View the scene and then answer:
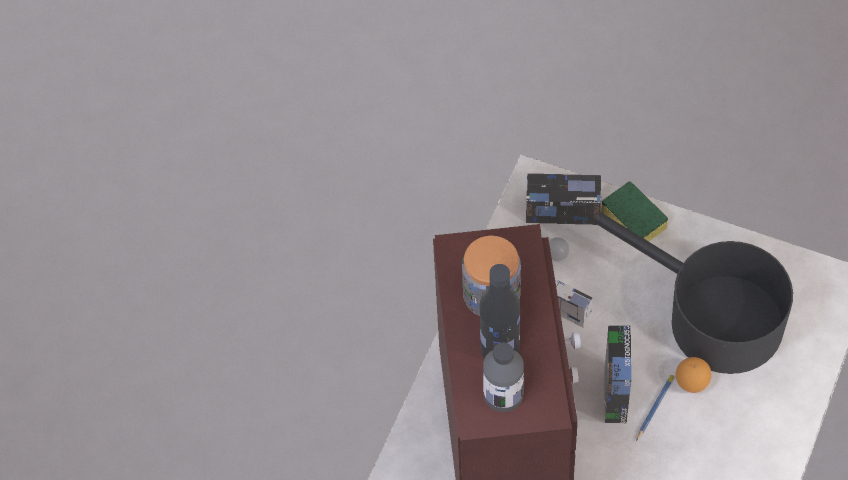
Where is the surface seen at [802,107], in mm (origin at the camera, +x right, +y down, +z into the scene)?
(856, -300, 4698)

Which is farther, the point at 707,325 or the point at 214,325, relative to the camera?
the point at 214,325

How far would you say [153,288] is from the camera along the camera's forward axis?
451.2 centimetres

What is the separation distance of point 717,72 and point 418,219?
78.3 cm

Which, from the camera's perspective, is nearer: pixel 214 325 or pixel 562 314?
pixel 562 314

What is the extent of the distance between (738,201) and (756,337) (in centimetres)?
102.4

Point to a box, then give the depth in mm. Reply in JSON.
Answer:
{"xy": [563, 198], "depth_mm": 3668}

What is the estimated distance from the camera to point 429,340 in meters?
4.423

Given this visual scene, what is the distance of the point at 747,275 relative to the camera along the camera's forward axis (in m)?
3.636

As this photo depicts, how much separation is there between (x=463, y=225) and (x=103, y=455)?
92.8 cm

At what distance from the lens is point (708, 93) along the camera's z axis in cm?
472.7

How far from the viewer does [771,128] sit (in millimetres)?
4672

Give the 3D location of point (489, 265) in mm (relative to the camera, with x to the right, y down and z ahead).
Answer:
(99, 38, 3135)

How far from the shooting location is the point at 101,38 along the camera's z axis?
486.5 centimetres

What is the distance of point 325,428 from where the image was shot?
4325mm

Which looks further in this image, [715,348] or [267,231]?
[267,231]

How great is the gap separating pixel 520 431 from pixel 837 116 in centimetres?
184.2

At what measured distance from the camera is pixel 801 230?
14.870ft
